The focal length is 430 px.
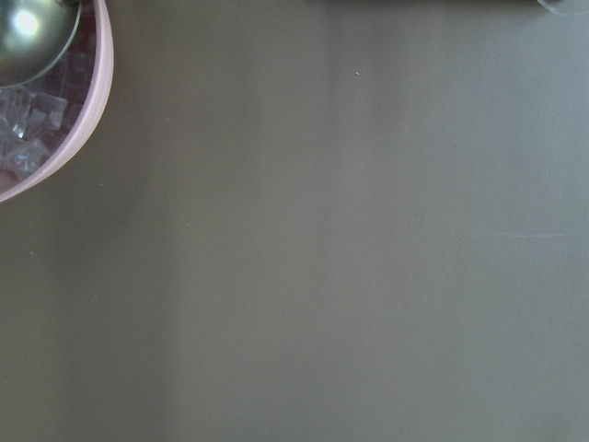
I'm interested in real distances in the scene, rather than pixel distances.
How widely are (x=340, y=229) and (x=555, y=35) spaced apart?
0.744 feet

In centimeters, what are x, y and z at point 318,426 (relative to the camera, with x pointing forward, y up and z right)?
(35.6, -17.3, 1.9)

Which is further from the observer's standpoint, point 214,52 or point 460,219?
point 460,219

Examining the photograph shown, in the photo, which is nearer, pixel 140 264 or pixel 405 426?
pixel 140 264

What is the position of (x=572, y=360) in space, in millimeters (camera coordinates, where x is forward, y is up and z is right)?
(365, -121, 239)

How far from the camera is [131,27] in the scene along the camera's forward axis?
0.311m

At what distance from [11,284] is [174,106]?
186mm

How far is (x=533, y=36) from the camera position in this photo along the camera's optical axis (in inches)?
13.04

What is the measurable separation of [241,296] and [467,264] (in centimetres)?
18.5

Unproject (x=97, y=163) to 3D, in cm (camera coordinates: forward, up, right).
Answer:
(32.0, 4.2, -14.9)

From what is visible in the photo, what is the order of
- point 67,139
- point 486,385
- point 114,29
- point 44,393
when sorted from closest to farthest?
point 67,139 < point 114,29 < point 44,393 < point 486,385

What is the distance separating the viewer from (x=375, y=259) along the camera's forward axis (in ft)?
1.127

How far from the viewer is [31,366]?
13.17 inches

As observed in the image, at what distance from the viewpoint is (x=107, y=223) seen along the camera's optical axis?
32.6 cm

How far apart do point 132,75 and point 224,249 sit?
14.6 centimetres

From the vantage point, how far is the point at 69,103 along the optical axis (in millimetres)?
259

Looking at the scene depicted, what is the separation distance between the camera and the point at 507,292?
0.354m

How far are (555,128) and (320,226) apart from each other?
205 millimetres

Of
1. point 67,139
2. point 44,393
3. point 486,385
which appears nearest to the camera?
point 67,139

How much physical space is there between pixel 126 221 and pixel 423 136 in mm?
240

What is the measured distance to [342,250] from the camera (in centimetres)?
34.1

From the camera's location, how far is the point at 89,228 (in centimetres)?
32.6

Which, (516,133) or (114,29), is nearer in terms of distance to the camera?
(114,29)
